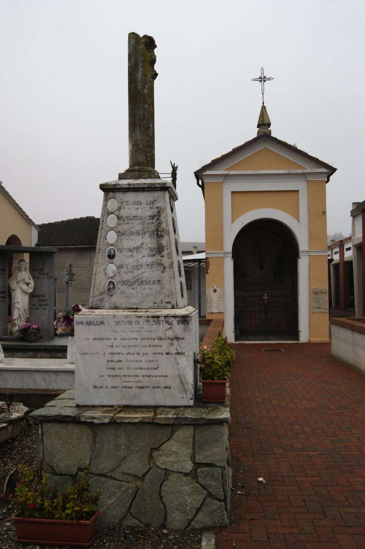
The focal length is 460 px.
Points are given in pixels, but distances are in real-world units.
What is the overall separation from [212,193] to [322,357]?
6301 millimetres

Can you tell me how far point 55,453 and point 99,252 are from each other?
1.74m

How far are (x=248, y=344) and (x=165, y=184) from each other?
11.1m

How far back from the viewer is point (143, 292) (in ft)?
13.3

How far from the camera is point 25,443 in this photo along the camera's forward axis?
551 cm

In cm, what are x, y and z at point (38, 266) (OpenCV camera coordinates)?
(-329, -18, 1045)

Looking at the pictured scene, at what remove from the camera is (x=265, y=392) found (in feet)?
26.2

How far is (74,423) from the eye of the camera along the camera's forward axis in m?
3.67

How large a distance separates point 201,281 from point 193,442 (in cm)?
1949

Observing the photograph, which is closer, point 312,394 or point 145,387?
point 145,387

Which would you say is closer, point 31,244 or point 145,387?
point 145,387

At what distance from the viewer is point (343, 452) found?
514 centimetres

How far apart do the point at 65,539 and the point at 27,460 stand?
1846 millimetres

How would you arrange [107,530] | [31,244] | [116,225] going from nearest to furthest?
1. [107,530]
2. [116,225]
3. [31,244]

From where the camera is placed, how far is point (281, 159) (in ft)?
49.2

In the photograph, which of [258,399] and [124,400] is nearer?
[124,400]

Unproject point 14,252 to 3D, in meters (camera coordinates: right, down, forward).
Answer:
(-3.73, -0.48, 10.11)

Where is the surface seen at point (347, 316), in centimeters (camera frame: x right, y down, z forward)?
(902, 228, 2493)

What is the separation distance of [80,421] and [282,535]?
1.77m

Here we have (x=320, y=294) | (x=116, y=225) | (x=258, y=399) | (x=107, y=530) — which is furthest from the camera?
(x=320, y=294)

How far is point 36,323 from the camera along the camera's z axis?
399 inches

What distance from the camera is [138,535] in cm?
344

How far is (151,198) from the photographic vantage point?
13.7ft
